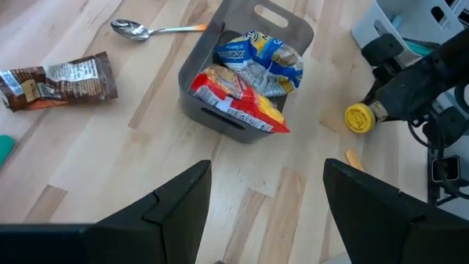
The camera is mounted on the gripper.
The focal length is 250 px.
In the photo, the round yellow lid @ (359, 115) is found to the right of the gripper.
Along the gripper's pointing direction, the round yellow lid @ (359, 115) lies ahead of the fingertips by 29.4 centimetres.
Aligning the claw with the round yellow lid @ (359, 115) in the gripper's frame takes 17.2 centimetres to the right and 7.1 centimetres down.
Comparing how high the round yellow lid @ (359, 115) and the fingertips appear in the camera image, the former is higher.
